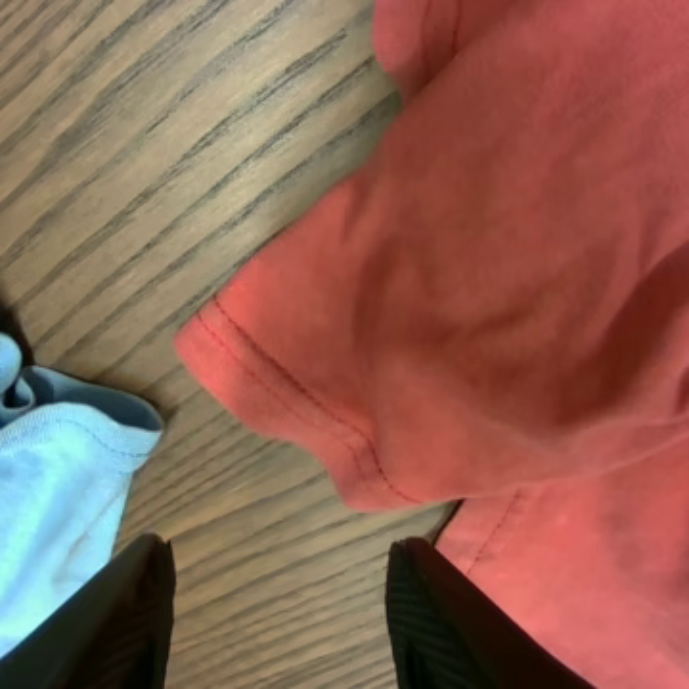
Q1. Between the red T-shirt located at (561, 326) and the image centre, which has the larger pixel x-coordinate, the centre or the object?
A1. the object

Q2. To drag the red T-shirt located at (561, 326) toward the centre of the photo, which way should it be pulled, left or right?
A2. left

